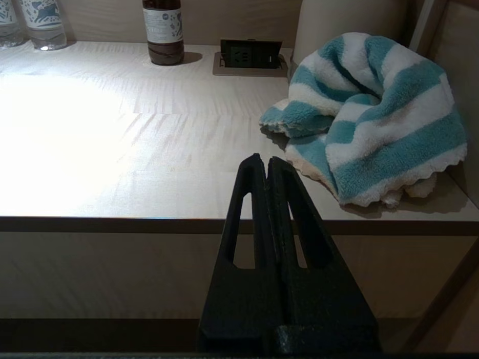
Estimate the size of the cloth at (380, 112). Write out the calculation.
Physical size: about 14.9 cm
Edge pixels: (324, 184), (424, 58)
Size in the image = sqrt((424 - 324)^2 + (184 - 58)^2) = 161 px
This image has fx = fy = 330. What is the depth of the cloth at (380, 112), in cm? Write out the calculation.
Depth = focal length * physical size / size in the image = 330 * 14.9 / 161 = 30.5 cm
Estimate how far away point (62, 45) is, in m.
0.644
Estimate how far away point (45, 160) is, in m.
0.349
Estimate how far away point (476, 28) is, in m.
0.317
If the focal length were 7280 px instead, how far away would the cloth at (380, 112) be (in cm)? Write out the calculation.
Depth = focal length * physical size / size in the image = 7280 * 14.9 / 161 = 673.7 cm
